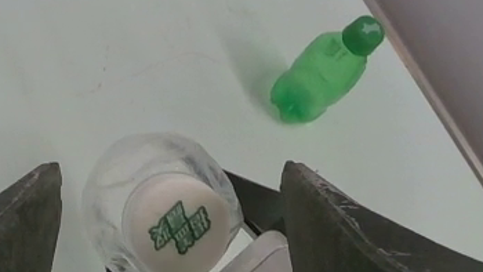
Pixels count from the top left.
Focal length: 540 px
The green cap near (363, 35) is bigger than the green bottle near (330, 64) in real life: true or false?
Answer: False.
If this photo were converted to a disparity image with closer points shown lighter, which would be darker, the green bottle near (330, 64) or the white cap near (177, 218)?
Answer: The green bottle.
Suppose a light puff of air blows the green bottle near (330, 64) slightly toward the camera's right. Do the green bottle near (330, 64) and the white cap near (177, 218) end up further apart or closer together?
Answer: Further apart.
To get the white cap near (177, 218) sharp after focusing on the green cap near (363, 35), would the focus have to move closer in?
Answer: Yes.
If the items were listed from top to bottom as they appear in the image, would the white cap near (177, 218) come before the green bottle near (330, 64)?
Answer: No.
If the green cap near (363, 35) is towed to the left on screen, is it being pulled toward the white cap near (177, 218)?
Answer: Yes.
